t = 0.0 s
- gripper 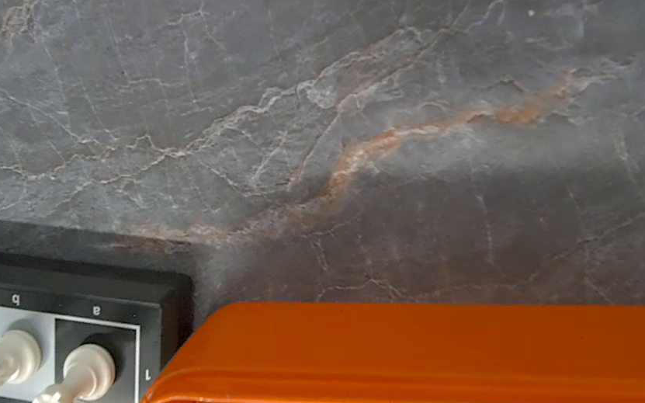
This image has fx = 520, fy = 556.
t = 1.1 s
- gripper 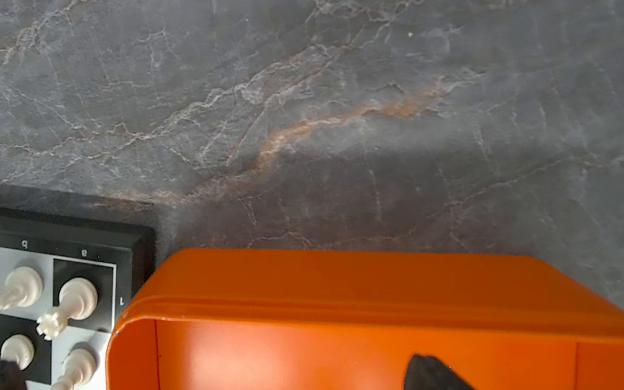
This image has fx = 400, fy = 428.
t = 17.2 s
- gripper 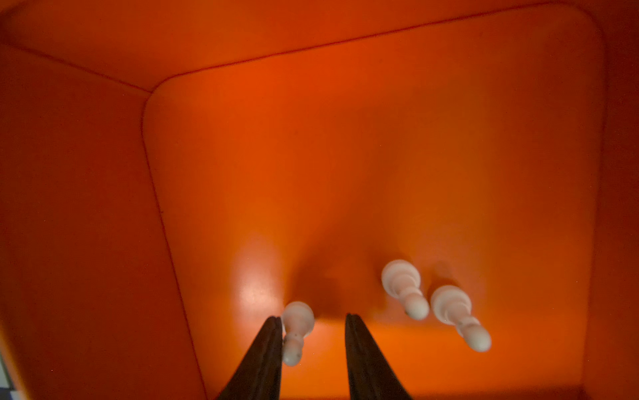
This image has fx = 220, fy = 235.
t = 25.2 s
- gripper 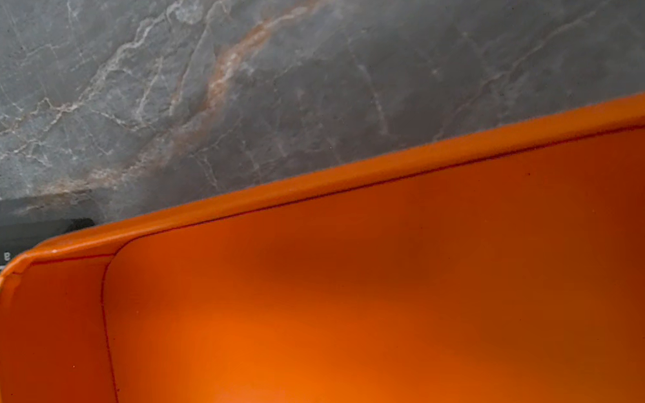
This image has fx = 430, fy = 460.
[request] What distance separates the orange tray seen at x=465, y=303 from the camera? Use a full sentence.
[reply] The camera sees the orange tray seen at x=465, y=303 at a depth of 13.7 cm.
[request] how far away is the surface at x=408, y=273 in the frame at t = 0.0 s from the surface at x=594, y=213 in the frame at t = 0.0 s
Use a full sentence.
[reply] Taking depth into account, the surface at x=594, y=213 in the frame at t = 0.0 s and the surface at x=408, y=273 in the frame at t = 0.0 s are 6.2 cm apart.
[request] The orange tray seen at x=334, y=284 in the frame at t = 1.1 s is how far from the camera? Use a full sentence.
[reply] The camera sees the orange tray seen at x=334, y=284 in the frame at t = 1.1 s at a depth of 16.2 cm.
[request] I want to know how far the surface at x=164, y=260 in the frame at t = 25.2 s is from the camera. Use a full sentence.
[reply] From where the picture was taken, the surface at x=164, y=260 in the frame at t = 25.2 s is about 14.3 cm away.
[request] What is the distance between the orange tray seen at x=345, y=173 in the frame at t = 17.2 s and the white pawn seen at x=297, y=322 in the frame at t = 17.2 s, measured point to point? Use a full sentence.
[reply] In the real scene, the orange tray seen at x=345, y=173 in the frame at t = 17.2 s and the white pawn seen at x=297, y=322 in the frame at t = 17.2 s are separated by 6.4 cm, point to point.
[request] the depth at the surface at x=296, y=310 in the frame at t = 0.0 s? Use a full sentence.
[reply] The range from the camera to the surface at x=296, y=310 in the frame at t = 0.0 s is 18.2 cm.
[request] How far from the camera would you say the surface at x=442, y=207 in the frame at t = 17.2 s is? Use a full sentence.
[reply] The z-distance from the camera to the surface at x=442, y=207 in the frame at t = 17.2 s is 9.3 cm.
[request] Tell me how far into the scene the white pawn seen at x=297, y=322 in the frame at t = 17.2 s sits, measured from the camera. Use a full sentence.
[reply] Seen from the camera, the white pawn seen at x=297, y=322 in the frame at t = 17.2 s lies at a depth of 9.8 cm.
